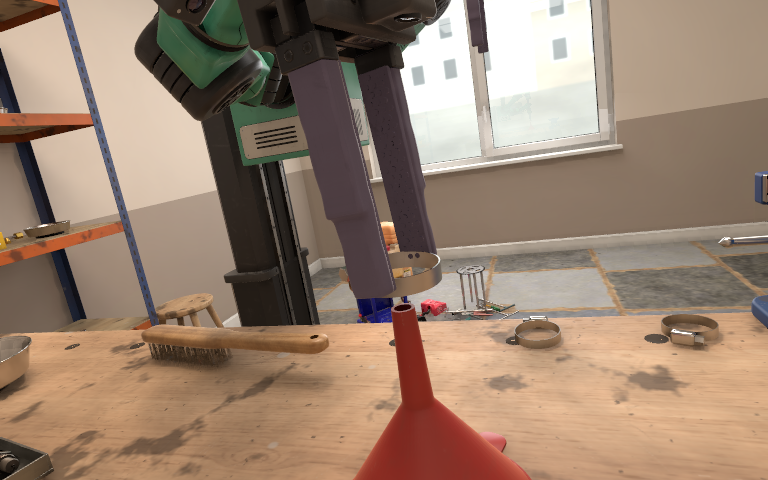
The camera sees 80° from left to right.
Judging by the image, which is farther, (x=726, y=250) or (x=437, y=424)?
(x=726, y=250)

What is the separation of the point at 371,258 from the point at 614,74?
372.5 cm

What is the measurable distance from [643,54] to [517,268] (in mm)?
1735

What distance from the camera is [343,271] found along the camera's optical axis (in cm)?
23.2

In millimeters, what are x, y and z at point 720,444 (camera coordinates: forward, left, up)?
(274, -201, -122)

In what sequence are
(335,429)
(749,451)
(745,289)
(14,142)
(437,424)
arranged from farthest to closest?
(745,289), (14,142), (335,429), (749,451), (437,424)

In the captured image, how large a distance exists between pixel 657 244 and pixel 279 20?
3.902m

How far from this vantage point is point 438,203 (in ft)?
12.900

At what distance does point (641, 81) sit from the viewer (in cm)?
326.4

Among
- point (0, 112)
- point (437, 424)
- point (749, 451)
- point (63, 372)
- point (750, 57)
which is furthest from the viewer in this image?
point (750, 57)

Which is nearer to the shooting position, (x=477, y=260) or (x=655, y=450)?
(x=655, y=450)

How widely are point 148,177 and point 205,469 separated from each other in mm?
2597

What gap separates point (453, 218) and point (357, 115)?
3.061 meters

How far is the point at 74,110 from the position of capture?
2199mm

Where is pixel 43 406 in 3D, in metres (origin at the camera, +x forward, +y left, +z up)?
(0.474, 0.351, -0.172)

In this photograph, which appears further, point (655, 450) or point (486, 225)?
point (486, 225)

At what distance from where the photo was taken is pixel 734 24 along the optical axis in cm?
302.7

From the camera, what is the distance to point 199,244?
9.553 feet

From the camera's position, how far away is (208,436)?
1.218 feet

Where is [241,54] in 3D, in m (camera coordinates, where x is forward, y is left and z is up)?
(0.384, 0.119, 0.155)

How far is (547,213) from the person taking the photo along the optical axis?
368.2 cm

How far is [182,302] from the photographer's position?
239.4 cm

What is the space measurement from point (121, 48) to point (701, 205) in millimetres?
3904
